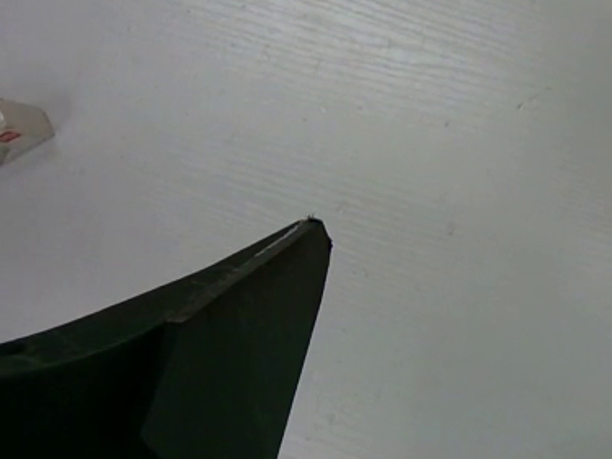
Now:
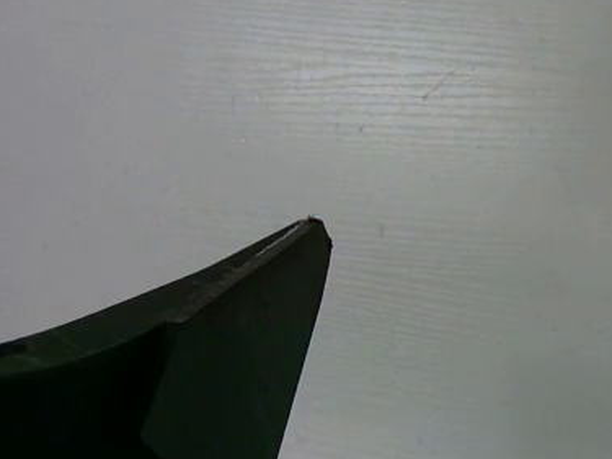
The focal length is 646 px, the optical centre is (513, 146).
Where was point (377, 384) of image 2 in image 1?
[421, 379]
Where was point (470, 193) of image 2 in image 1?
[546, 211]
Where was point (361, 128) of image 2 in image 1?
[447, 122]
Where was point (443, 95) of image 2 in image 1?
[536, 108]
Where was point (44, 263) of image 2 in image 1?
[80, 189]
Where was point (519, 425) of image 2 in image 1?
[555, 442]
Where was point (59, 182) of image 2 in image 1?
[110, 107]
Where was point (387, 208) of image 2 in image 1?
[461, 208]
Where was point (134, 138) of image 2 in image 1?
[202, 79]
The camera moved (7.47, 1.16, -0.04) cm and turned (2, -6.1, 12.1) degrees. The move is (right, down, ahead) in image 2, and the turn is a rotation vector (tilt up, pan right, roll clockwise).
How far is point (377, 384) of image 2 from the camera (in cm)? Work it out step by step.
Same point in image 1: (421, 379)
Lens distortion: small
With the camera's turn undone = (421, 379) rotated by (-2, 6.1, -12.1) degrees = (543, 410)
Parallax in x = 543 - 377 = 166 px
Pixels from centre = 543 - 513 = 30 px
Depth = (focal length · move right - pixels from centre · move ahead) / parallax = (646 · 7.47 - 30 · (-0.04)) / 166 = (4825.62 - (-1.2)) / 166 = 4826.82 / 166 = 29.1 cm
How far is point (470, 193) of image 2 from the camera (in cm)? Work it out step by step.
Same point in image 1: (546, 211)
Lens distortion: small
With the camera's turn undone = (546, 211) rotated by (-2, 6.1, -12.1) degrees = (631, 219)
Parallax in x = 631 - 470 = 161 px
Pixels from centre = 631 - 513 = 118 px
Depth = (focal length · move right - pixels from centre · move ahead) / parallax = (646 · 7.47 - 118 · (-0.04)) / 161 = (4825.62 - (-4.72)) / 161 = 4830.34 / 161 = 30.0 cm
